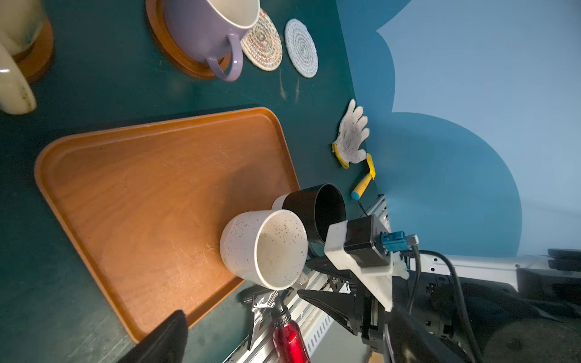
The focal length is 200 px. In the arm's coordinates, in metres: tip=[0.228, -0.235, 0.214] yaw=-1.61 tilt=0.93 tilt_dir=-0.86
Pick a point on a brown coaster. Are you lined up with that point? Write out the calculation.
Brown coaster: at (196, 70)
Where the gripper would land, going straight down: (162, 261)
Error right in the image: about 0.023 m
Error up in the image: about 0.230 m
Image right, in the arm's axes = (cos(yaw), sin(yaw)) = (cos(-1.61), sin(-1.61)) = (-0.039, -0.999)
Image up, in the arm's axes = (-sin(yaw), cos(yaw)) = (0.999, -0.039)
Move = error right * image right + error up * image up = 0.023 * (-0.039, -0.999) + 0.230 * (0.999, -0.039) = (0.229, -0.032) m
Goal = tip + move = (0.228, -0.235) + (0.229, -0.032) = (0.457, -0.267) m
Length of the move = sqrt(0.229^2 + (-0.032)^2) = 0.231 m
Lined up (within 0.02 m)? 0.231 >= 0.02, so no
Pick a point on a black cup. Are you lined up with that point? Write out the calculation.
Black cup: at (313, 204)
Where the gripper would land, going straight down: (162, 261)
Error right in the image: about 0.158 m
Error up in the image: about 0.063 m
Image right, in the arm's axes = (cos(yaw), sin(yaw)) = (cos(-1.61), sin(-1.61)) = (-0.039, -0.999)
Image up, in the arm's axes = (-sin(yaw), cos(yaw)) = (0.999, -0.039)
Move = error right * image right + error up * image up = 0.158 * (-0.039, -0.999) + 0.063 * (0.999, -0.039) = (0.057, -0.160) m
Goal = tip + move = (0.228, -0.235) + (0.057, -0.160) = (0.285, -0.395) m
Length of the move = sqrt(0.057^2 + (-0.160)^2) = 0.170 m
Lined up (within 0.02 m)? 0.170 >= 0.02, so no
